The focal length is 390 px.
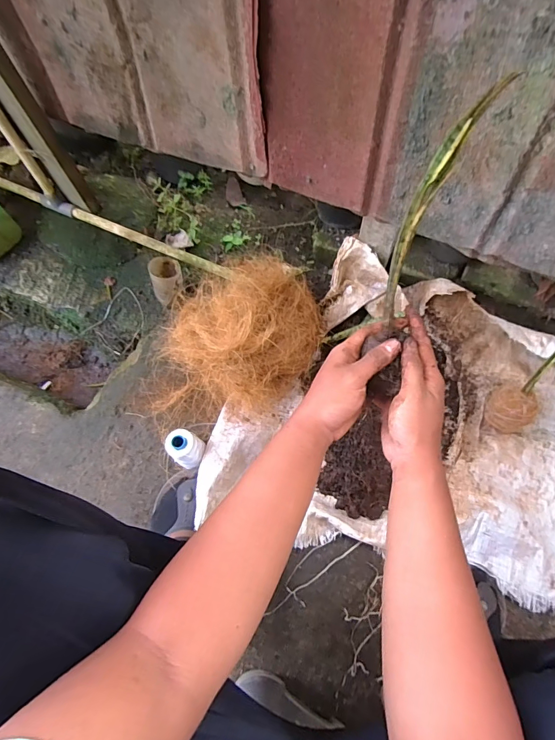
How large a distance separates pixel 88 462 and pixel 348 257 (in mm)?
661

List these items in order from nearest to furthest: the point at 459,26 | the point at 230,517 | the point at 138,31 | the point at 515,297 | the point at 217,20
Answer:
the point at 230,517 < the point at 459,26 < the point at 217,20 < the point at 138,31 < the point at 515,297

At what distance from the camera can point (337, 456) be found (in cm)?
72.3

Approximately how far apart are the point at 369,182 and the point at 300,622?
2.385 ft

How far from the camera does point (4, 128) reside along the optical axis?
28.97 inches

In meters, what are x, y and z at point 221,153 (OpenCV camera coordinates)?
(-0.095, -0.376, 0.700)

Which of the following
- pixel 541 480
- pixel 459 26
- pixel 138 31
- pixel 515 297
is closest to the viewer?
pixel 459 26

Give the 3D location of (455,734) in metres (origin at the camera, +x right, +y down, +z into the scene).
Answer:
(0.130, 0.267, 0.266)

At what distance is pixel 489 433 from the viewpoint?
736 mm

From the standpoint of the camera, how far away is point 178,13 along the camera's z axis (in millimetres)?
544

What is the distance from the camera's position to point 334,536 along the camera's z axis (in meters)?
0.68

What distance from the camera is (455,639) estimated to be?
297mm

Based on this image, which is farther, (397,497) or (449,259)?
(449,259)

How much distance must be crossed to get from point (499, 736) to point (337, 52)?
711mm

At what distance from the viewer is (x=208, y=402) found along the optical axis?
30.21 inches

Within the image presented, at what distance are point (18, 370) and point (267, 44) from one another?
2.985ft

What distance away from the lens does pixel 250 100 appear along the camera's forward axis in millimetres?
584

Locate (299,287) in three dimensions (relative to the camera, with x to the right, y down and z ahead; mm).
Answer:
(45, -154, 743)

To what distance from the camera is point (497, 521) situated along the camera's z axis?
0.65m

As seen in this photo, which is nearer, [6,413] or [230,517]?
[230,517]

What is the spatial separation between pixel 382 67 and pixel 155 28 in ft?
1.11

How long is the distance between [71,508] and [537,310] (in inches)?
35.11

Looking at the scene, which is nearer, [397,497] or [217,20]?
[397,497]
